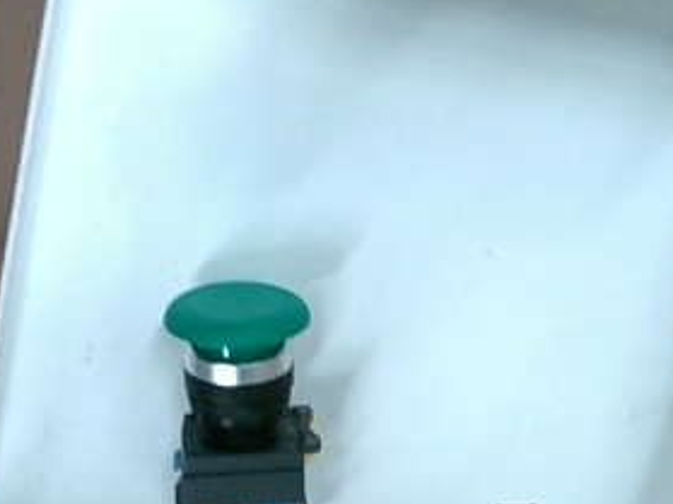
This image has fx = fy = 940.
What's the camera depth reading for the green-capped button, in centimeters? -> 24.1
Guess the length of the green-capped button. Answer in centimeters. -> 3.7
